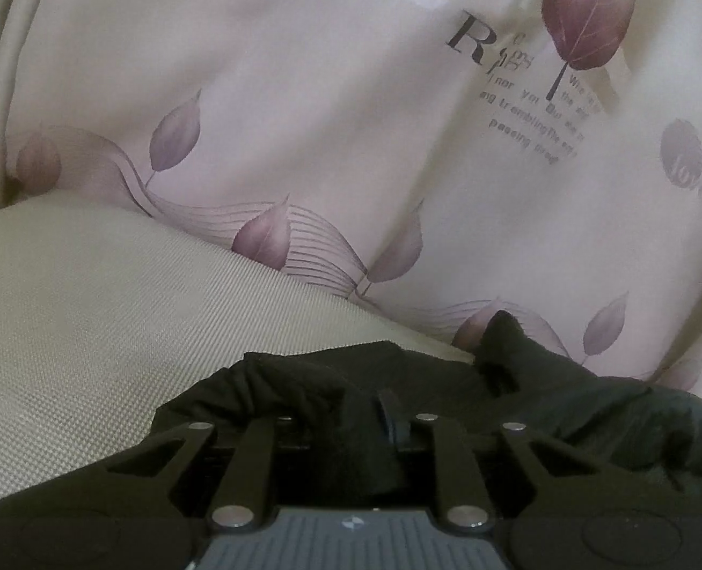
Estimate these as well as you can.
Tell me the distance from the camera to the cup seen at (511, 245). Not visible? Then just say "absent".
absent
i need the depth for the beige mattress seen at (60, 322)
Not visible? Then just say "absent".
Around 21.5 cm.
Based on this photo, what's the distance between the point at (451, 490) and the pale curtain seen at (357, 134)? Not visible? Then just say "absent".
Around 33.4 cm.
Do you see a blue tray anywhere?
No.
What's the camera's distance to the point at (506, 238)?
Around 36.5 cm.
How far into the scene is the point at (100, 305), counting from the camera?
Around 24.7 cm.
